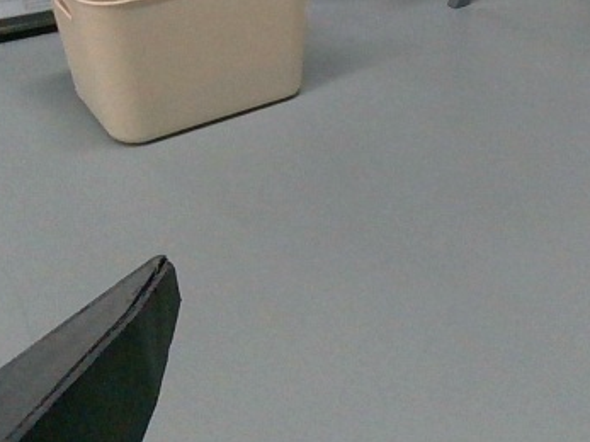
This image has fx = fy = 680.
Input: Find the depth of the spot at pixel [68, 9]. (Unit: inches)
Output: 39.8
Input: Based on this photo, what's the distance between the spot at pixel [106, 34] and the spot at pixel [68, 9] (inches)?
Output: 3.1
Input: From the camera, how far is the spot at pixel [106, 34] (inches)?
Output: 38.8
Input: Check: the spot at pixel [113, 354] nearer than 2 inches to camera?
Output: No
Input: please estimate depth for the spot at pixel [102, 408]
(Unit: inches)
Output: 3.4
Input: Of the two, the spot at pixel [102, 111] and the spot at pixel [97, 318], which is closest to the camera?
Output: spot at pixel [97, 318]
